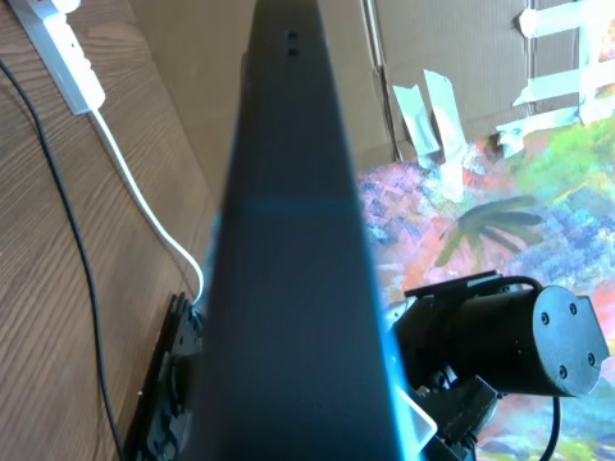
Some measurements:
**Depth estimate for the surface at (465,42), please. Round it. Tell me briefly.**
The camera sees the surface at (465,42) at a depth of 35 inches.

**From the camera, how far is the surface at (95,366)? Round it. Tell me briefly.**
The surface at (95,366) is at a depth of 16 inches.

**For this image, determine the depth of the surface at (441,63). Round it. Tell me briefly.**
From the lens, the surface at (441,63) is about 35 inches away.

